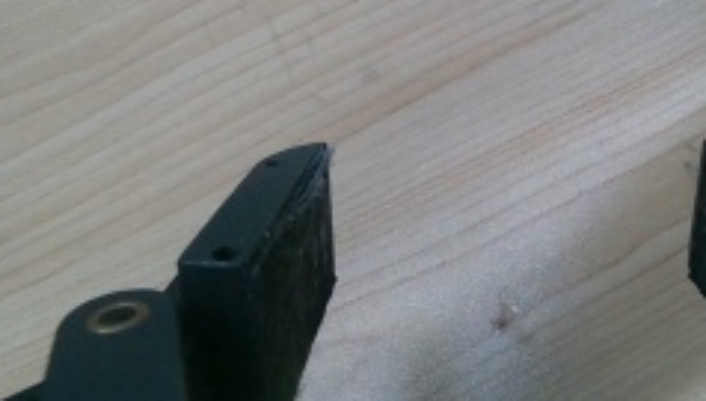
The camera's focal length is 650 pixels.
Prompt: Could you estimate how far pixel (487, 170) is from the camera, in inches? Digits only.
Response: 6.4

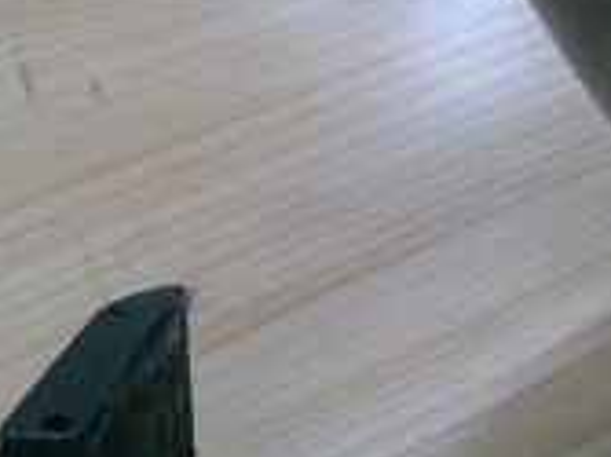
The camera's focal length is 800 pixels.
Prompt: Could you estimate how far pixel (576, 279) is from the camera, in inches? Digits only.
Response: 7.9

